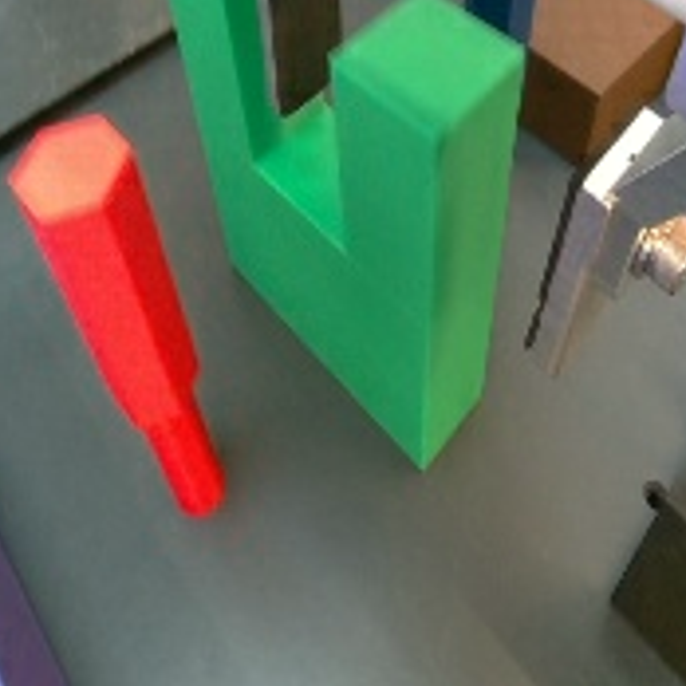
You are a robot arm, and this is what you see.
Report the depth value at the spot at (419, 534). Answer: ~0.186 m
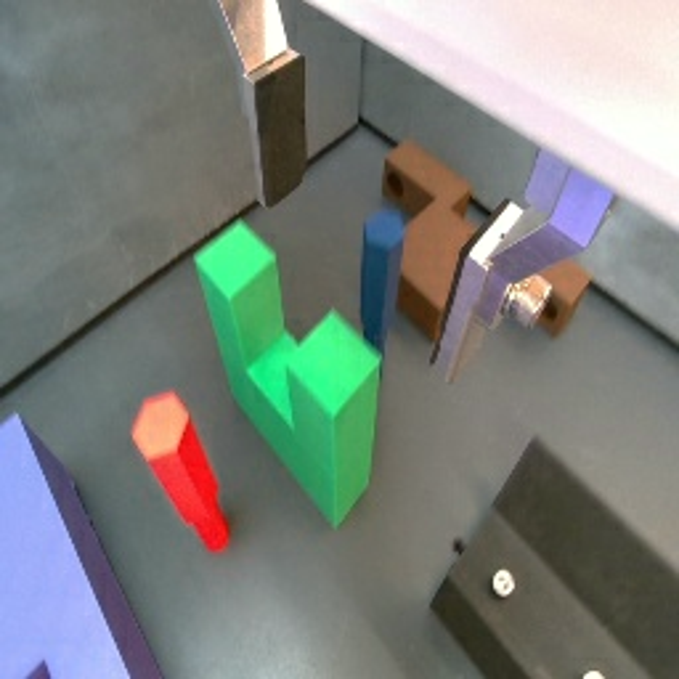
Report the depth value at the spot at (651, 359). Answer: ~0.301 m
